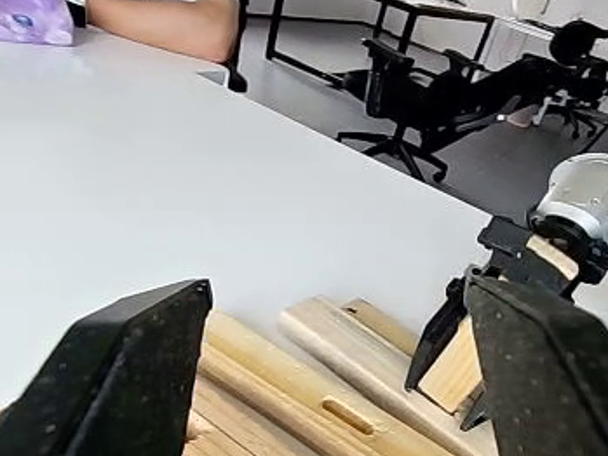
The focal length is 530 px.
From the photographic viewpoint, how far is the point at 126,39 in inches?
35.11

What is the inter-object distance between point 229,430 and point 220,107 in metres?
0.580

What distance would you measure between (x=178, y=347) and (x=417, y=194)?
1.924ft

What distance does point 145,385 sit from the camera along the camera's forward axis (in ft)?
0.232

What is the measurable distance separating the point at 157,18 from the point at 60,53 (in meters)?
0.184

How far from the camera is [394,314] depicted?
0.396 metres

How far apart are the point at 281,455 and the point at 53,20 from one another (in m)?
0.698

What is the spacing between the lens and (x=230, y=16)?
88.0 centimetres

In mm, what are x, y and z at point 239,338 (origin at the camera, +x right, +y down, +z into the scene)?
(-35, 61, 286)

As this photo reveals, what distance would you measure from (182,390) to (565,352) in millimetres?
59

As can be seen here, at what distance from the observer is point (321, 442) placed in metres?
0.248

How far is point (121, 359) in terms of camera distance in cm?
6.5

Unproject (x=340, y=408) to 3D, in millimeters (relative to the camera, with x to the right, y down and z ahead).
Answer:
(19, 92, 263)

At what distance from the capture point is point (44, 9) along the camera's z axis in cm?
71.1

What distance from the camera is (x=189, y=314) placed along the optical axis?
3.61 inches

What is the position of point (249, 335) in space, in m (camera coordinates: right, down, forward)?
(-0.030, 0.060, 0.291)

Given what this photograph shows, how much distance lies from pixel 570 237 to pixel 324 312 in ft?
0.519

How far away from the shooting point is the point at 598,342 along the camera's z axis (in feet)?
0.215
